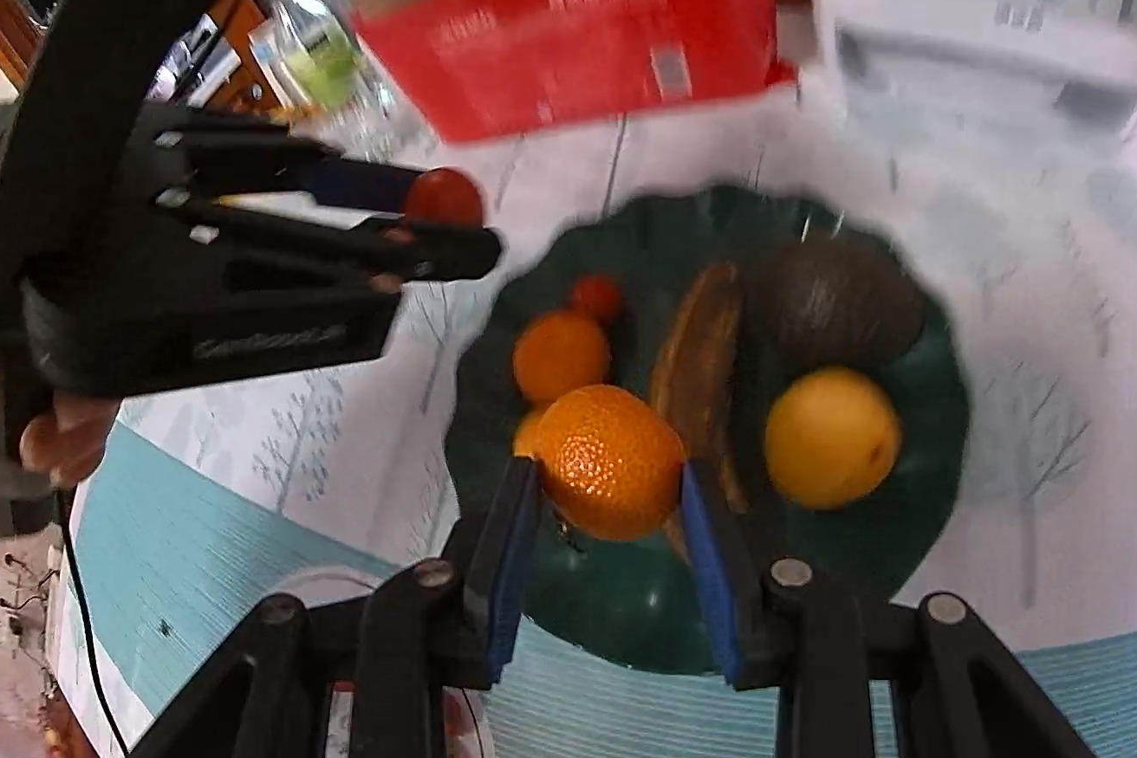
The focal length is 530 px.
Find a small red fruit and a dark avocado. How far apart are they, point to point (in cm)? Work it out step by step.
Small red fruit: at (595, 294), depth ≈ 26.3 cm
Dark avocado: at (838, 301), depth ≈ 19.5 cm
Gap across the image ≈ 9.7 cm
Depth gap = 26.3 - 19.5 = 6.8 cm
Distance = sqrt(gap across the image^2 + depth gap^2) = sqrt(9.7^2 + 6.8^2) = 11.8 cm
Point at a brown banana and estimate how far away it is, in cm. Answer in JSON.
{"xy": [699, 362], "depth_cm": 21.3}
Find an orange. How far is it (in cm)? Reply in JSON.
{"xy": [610, 462], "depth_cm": 11.5}
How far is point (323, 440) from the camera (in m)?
0.301
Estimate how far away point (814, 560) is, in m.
0.185
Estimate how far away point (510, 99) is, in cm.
36.0
